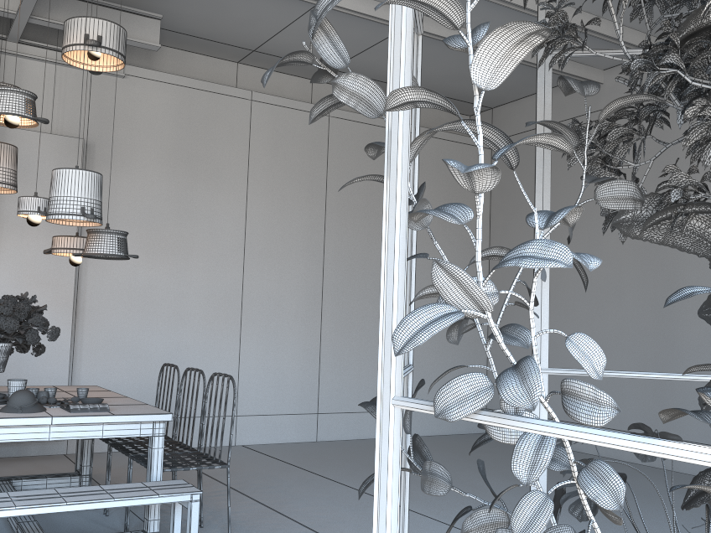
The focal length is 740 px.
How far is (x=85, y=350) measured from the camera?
7115mm

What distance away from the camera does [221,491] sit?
568 centimetres

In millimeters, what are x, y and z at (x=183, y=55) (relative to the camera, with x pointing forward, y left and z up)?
(8277, 1928, 2358)

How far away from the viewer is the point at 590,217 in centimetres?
855

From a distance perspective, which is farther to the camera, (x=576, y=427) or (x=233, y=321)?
(x=233, y=321)

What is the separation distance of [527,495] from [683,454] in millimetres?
502

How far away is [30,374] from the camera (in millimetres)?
6681

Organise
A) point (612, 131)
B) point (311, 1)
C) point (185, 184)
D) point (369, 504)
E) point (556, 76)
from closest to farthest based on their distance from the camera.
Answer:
point (612, 131) < point (369, 504) < point (311, 1) < point (185, 184) < point (556, 76)

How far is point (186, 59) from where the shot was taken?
830cm

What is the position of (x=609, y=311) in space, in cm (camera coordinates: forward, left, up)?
(822, -278, -49)

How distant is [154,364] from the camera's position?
24.5 feet

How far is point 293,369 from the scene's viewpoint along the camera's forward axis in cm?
829

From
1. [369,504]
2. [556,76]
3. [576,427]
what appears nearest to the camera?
[576,427]

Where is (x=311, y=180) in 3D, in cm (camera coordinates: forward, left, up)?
(855, 51, 99)

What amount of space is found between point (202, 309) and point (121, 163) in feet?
5.56

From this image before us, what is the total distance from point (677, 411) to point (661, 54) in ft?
3.19

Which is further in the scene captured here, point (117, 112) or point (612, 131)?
point (117, 112)

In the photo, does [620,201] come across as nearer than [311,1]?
Yes

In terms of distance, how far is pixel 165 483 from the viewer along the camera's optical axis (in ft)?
12.1

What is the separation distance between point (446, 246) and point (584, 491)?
8297 millimetres

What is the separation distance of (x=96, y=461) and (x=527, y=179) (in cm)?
601

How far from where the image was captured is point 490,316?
121 cm

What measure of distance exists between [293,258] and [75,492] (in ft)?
16.8
